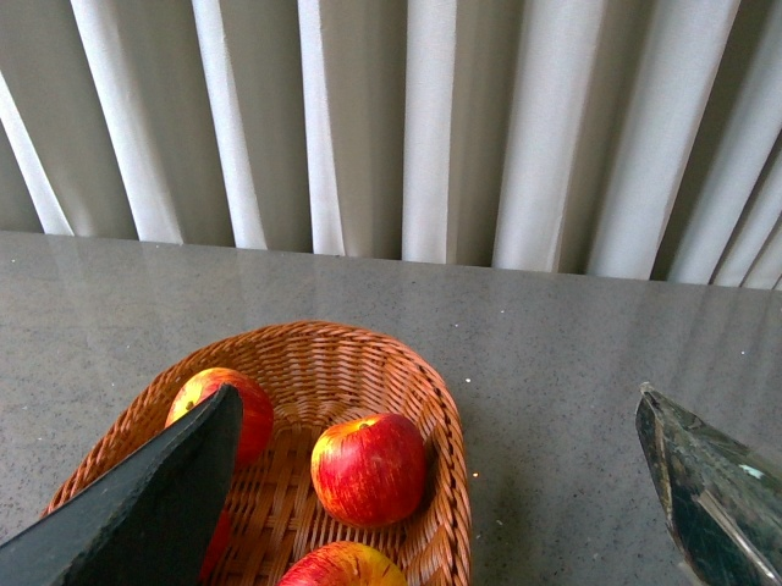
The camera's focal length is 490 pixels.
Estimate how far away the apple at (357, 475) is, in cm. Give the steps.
Physical size ≈ 6.9 cm
Edge pixels: (314, 486), (424, 459)
Size in the image = √((424 - 314)² + (486 - 459)²) = 113 px
Depth = focal length × physical size / size in the image = 490 × 6.9 / 113 = 29.9 cm
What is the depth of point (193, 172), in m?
0.703
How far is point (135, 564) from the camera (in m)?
0.067
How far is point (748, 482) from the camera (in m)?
0.071
